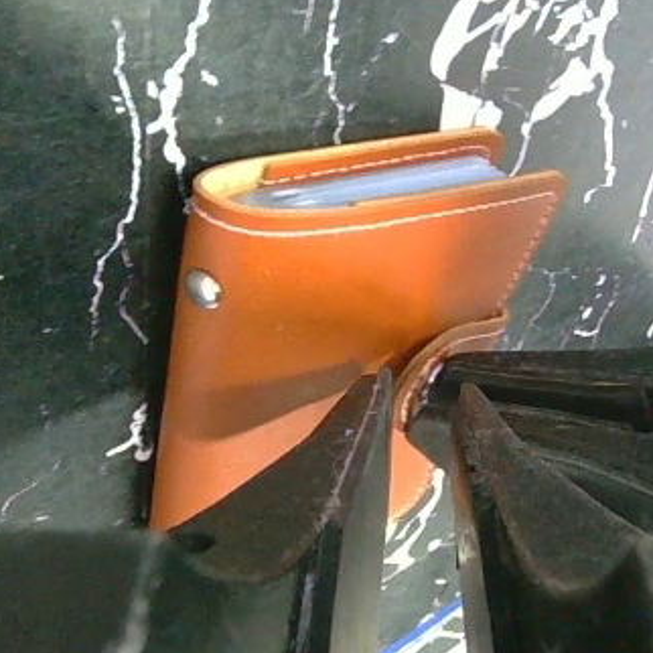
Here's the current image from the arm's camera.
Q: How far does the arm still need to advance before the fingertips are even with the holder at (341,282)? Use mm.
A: 5mm
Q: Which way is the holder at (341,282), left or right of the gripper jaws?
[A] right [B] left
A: [B]
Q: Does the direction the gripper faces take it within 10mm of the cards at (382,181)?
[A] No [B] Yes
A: [A]
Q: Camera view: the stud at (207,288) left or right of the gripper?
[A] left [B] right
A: [A]
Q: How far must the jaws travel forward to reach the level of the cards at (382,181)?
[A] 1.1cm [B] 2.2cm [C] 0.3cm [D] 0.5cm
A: [B]
